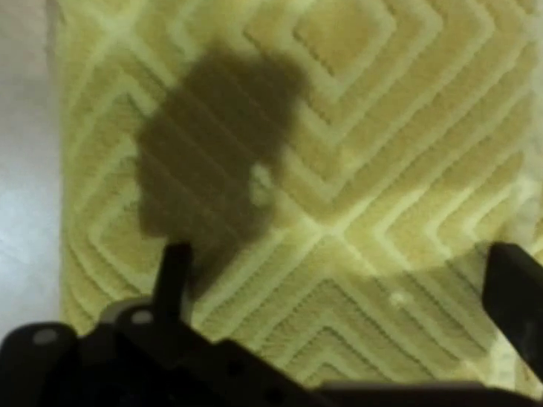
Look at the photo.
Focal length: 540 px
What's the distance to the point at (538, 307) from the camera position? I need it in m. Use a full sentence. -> The point at (538, 307) sits 0.134 meters from the camera.
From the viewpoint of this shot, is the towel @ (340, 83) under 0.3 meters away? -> yes
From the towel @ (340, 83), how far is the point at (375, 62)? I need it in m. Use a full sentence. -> From the towel @ (340, 83) to the point at (375, 62) it is 0.011 meters.
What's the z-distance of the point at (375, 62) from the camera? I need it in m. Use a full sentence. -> From the lens, the point at (375, 62) is about 0.147 meters away.
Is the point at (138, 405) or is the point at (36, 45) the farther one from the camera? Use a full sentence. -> Between the point at (138, 405) and the point at (36, 45), the object deeper in the scene is the point at (36, 45).
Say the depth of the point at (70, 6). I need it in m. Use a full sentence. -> The point at (70, 6) lies at roughly 0.143 meters from the camera.
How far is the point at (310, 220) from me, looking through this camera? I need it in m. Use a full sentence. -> Looking through the camera, the point at (310, 220) is about 0.155 meters away.
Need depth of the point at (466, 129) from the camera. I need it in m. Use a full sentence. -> The camera is separated from the point at (466, 129) by 0.154 meters.
